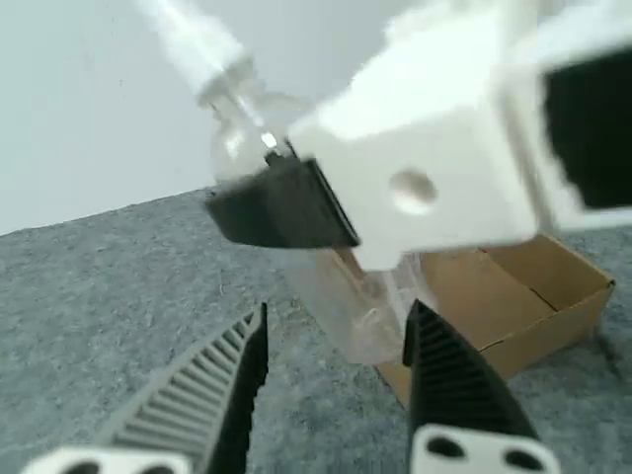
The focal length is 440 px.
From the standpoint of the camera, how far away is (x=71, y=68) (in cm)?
37.6

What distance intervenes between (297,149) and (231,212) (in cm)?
4.1

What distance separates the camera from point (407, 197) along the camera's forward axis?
89mm

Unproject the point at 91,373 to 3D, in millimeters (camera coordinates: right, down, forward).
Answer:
(-142, 84, 284)

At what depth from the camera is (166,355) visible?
0.290 metres

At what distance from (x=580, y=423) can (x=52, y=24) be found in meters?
0.462

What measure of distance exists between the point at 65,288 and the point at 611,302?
39.4cm

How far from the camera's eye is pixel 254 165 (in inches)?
5.39

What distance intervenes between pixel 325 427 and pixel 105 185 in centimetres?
31.3

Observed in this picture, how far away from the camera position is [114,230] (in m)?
0.401

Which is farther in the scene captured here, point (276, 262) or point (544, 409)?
point (276, 262)

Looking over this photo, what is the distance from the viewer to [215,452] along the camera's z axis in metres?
0.077

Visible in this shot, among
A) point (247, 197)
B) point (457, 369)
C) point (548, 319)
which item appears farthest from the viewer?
point (548, 319)

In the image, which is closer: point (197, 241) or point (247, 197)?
point (247, 197)

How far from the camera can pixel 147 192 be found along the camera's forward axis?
442 mm

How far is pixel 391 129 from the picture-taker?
0.270 ft

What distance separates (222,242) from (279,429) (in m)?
0.173

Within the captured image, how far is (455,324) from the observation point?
30.2cm

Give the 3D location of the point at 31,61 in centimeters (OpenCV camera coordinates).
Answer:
(-23.2, -14.7, 36.3)

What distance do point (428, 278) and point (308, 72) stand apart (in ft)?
0.809

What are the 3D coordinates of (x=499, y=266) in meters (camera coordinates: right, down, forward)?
(0.141, 0.019, 0.342)

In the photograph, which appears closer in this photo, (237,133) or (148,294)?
(237,133)

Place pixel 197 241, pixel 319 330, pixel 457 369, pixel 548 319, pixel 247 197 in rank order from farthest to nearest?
pixel 197 241
pixel 319 330
pixel 548 319
pixel 247 197
pixel 457 369
